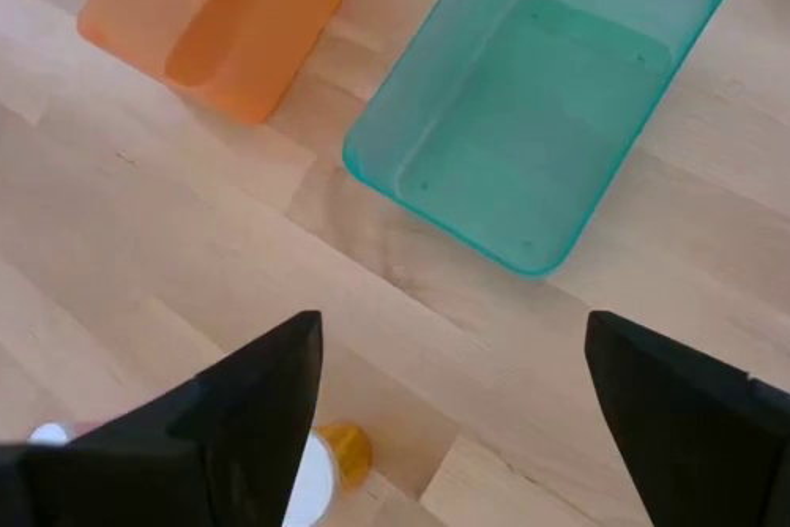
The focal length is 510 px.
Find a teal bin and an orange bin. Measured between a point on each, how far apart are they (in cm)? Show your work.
Teal bin: pixel (492, 134), depth ≈ 32.3 cm
Orange bin: pixel (213, 22), depth ≈ 34.3 cm
Gap across the image ≈ 20.1 cm
Depth gap = 34.3 - 32.3 = 2.0 cm
Straight-line distance = √(gap across the image² + depth gap²) = √(20.1² + 2.0²) = 20.2 cm
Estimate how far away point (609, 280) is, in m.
0.29
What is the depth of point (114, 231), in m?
0.38
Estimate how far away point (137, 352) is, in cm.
34.9
